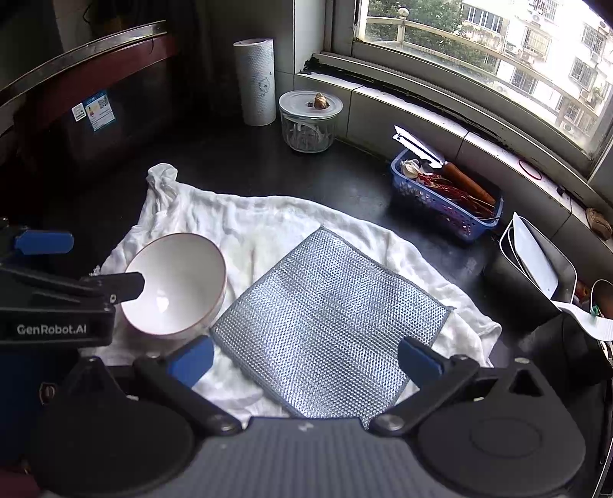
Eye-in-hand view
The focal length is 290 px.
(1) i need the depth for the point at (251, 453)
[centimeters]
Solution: roughly 4.5 cm
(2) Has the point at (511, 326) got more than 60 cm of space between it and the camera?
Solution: nope
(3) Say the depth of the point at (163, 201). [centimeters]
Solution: roughly 37.3 cm
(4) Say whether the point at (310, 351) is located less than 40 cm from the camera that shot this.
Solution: yep
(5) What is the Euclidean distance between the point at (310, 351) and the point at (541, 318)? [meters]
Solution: roughly 0.298 m
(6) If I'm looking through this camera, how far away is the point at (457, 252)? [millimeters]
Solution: roughly 349 mm
